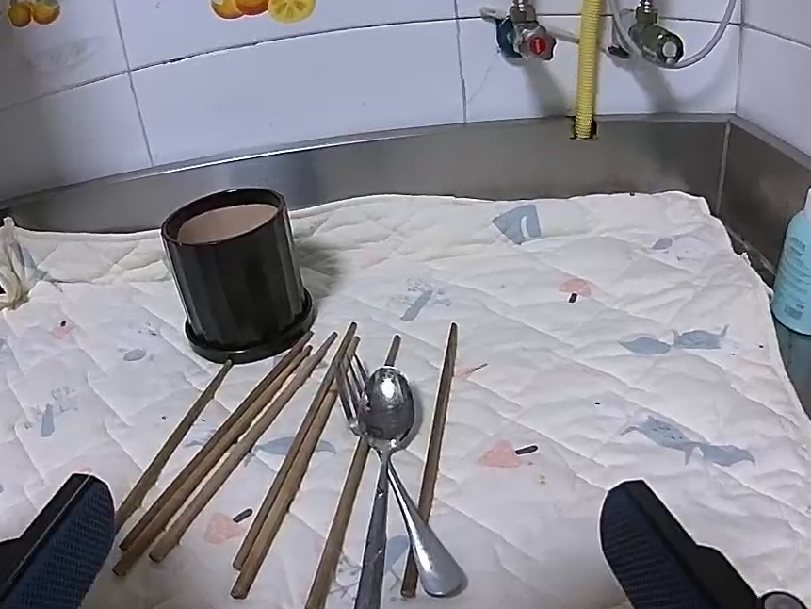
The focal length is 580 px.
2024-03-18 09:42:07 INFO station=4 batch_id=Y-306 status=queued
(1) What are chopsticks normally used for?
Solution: Picking up and eating food.
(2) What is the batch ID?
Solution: The batch ID is Y-306.
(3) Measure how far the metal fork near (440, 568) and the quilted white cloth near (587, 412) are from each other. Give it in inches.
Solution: 6.1 inches.
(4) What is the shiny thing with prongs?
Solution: It is a metal fork.
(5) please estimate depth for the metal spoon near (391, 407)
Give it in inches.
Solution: 14.2 inches.
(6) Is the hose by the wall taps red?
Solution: No, the hose by the taps is yellow.
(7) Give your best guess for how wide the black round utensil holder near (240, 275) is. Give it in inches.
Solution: 3.7 inches.
